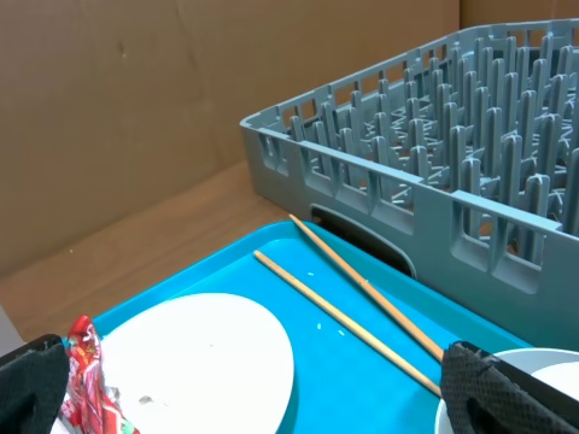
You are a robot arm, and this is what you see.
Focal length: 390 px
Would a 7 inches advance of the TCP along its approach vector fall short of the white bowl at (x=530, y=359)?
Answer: no
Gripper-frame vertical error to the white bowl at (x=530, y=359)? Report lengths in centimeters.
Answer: down 9.0 centimeters
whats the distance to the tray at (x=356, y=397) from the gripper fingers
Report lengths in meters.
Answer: approx. 0.200 meters
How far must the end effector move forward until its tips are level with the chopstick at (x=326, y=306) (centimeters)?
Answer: approx. 19.6 centimeters
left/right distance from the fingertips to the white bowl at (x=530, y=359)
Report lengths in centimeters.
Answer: right 14.9 centimeters
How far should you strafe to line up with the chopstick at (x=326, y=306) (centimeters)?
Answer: right 6.0 centimeters
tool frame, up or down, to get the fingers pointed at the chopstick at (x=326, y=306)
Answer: down
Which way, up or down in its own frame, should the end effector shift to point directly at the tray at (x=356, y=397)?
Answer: down
